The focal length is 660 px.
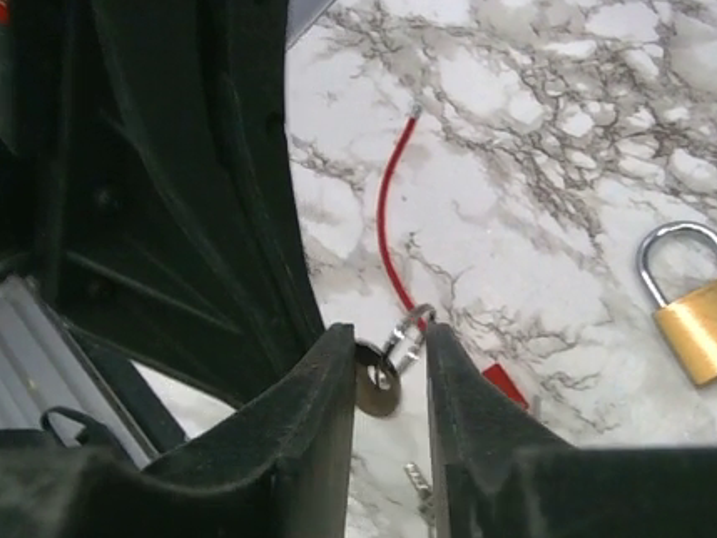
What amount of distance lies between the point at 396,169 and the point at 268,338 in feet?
1.23

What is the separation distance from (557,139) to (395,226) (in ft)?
0.45

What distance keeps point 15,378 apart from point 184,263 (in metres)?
0.51

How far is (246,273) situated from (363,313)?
0.32 metres

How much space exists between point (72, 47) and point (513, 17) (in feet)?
1.55

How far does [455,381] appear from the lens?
0.348 feet

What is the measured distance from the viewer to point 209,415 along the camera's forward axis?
49.7cm

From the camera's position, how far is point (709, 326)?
358mm

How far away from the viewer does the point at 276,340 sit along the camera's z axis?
160 mm

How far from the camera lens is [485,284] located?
0.45 m

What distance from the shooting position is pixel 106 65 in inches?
5.26

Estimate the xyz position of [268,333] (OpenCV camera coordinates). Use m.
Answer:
(-0.021, 0.015, 0.159)

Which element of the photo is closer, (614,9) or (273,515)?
(273,515)

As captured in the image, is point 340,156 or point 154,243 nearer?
point 154,243

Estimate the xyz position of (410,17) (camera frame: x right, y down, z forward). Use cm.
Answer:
(4.7, -22.7, 58.4)

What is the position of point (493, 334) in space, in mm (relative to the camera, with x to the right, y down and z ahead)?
(90, 44, 429)

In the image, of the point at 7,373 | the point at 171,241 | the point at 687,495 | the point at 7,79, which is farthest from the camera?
the point at 7,373

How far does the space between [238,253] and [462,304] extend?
1.016ft

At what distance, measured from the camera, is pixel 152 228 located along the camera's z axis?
0.17 meters

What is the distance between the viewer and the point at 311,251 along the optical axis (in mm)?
520

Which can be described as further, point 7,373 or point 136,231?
point 7,373

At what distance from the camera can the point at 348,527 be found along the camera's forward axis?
16.44 inches

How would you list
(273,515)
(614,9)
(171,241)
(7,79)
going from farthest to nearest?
1. (614,9)
2. (171,241)
3. (7,79)
4. (273,515)
